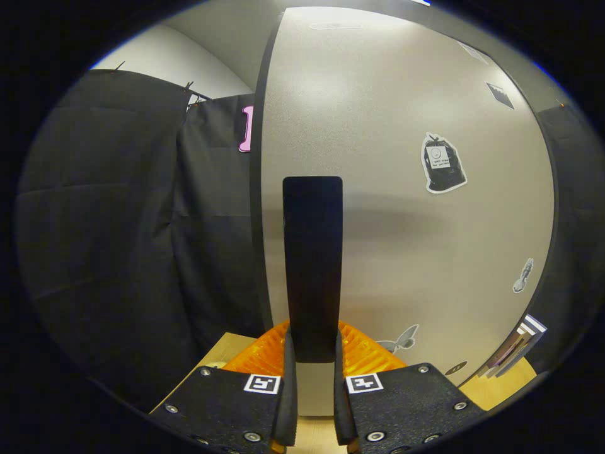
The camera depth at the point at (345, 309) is 155 mm.
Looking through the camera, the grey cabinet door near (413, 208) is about 138 mm away.
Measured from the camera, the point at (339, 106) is 134 mm away.
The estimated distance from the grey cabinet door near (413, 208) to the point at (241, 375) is 160 mm.
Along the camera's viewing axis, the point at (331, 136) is 139 mm out.
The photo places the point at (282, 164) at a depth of 145 mm.
